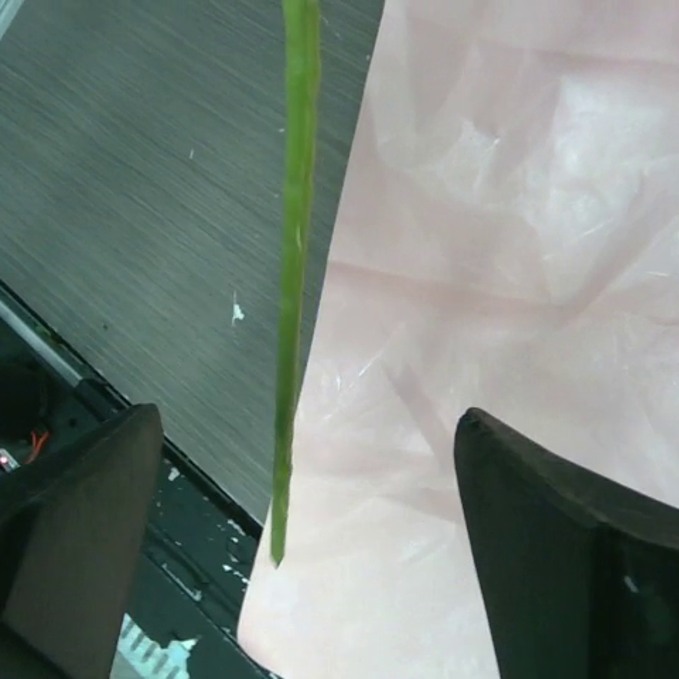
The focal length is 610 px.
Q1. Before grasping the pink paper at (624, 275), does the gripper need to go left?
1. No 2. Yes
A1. 1

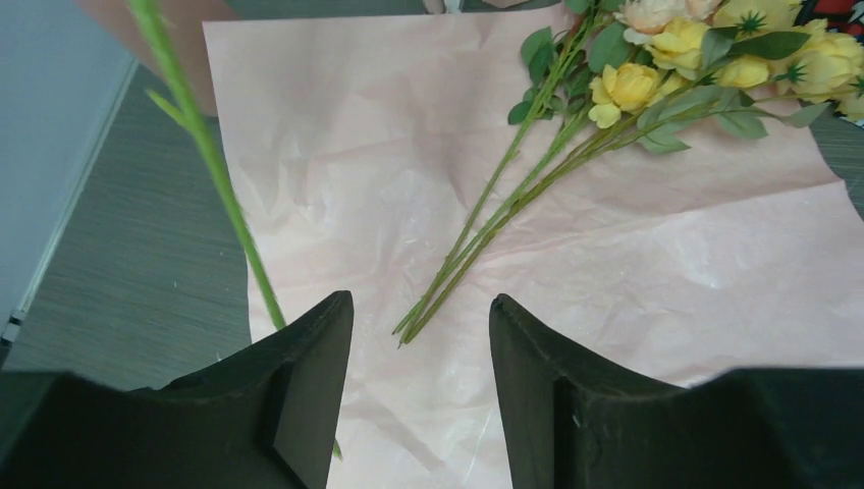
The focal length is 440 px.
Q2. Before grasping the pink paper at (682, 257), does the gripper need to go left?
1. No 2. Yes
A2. 1

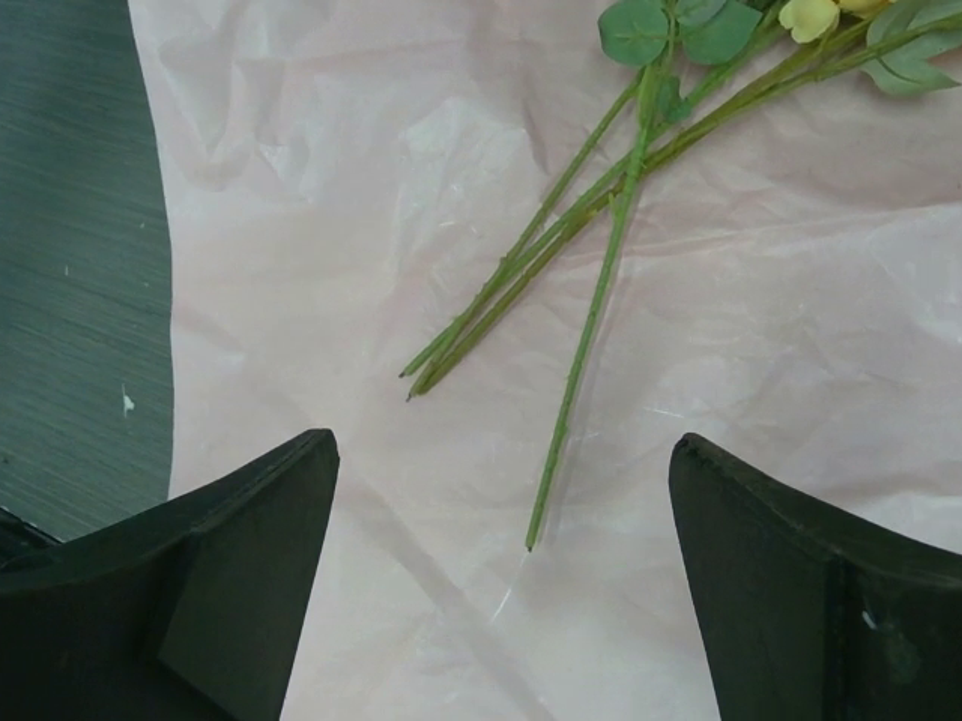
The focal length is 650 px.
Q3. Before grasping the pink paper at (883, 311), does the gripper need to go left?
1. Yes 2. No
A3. 2

